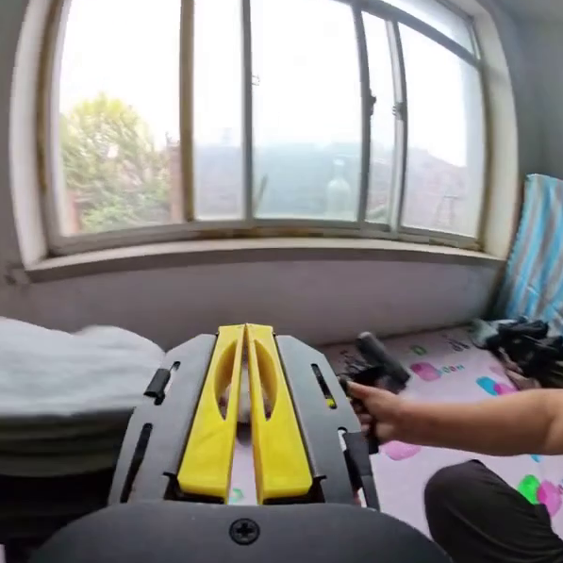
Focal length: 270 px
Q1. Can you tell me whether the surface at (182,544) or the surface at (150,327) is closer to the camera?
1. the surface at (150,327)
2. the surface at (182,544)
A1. 2

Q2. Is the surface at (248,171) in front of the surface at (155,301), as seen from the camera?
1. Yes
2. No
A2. 2

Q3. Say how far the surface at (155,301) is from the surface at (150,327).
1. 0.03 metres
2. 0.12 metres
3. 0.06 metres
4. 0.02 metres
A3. 2

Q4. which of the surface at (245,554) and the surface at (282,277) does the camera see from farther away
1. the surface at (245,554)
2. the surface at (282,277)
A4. 2

